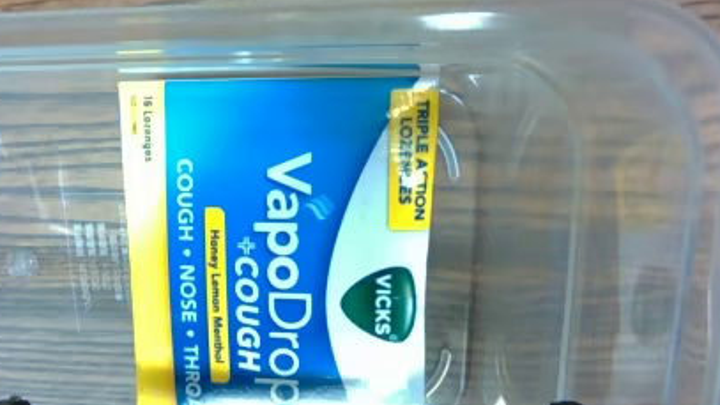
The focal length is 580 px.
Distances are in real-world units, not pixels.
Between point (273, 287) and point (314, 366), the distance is 23 mm.
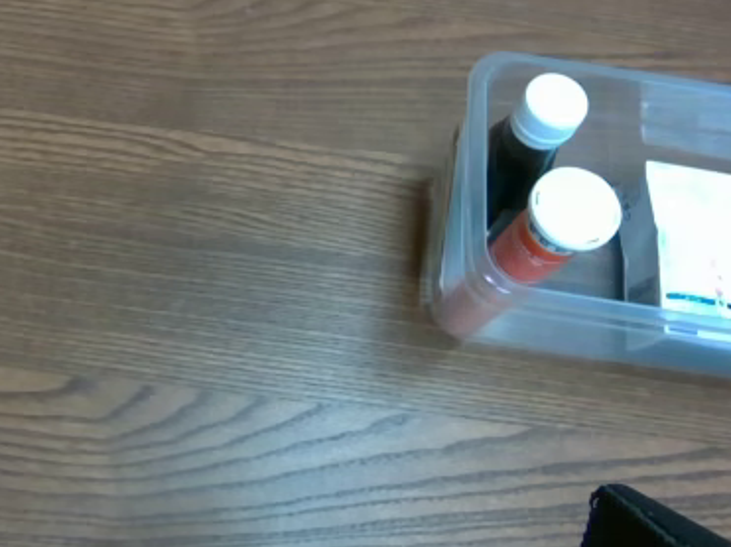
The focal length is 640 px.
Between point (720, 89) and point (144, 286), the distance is 320 mm.
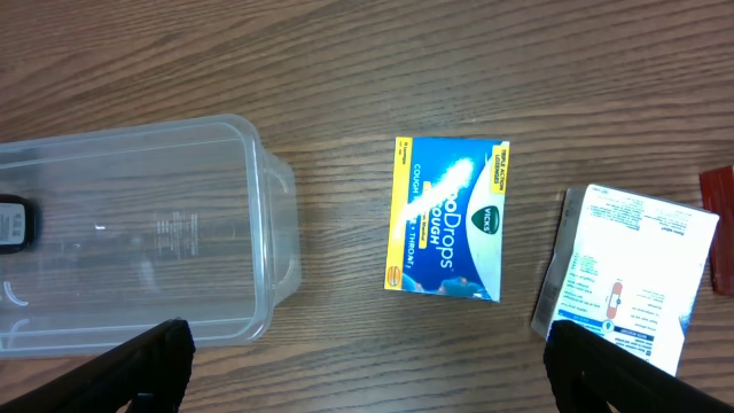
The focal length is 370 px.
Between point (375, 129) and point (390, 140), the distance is 16 mm.
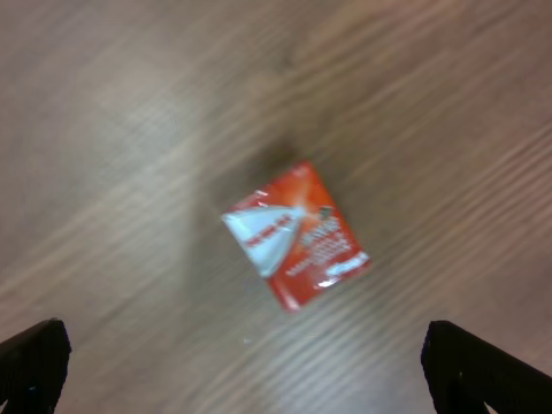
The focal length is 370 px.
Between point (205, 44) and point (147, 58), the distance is 43 mm.
